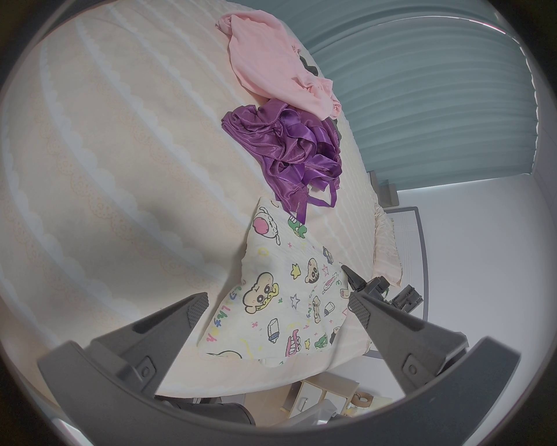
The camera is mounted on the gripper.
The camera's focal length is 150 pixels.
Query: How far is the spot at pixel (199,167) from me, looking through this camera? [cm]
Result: 15.5 cm
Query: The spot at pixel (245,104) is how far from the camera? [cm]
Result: 21.4 cm
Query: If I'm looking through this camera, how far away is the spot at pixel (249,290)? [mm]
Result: 138 mm
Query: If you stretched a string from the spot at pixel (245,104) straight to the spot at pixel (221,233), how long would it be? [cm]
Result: 21.9 cm
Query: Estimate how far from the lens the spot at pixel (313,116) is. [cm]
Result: 23.2 cm
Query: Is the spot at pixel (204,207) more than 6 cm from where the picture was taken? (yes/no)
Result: Yes
